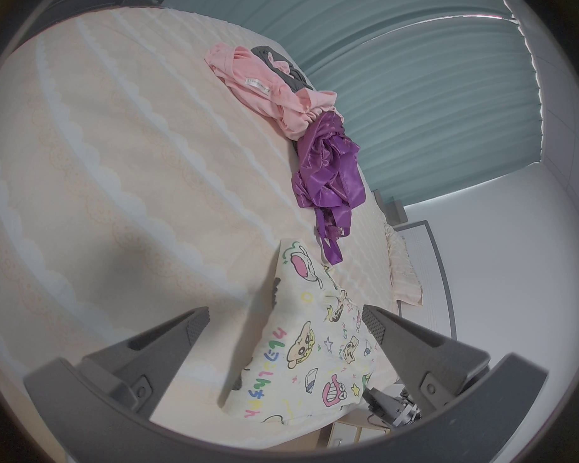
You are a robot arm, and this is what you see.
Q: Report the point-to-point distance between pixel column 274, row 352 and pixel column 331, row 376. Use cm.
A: about 11.8 cm
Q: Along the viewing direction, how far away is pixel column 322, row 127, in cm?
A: about 26.0 cm
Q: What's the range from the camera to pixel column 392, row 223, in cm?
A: about 166.4 cm
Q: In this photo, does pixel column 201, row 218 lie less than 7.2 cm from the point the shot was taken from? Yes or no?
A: no
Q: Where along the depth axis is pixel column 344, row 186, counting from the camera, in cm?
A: about 29.8 cm
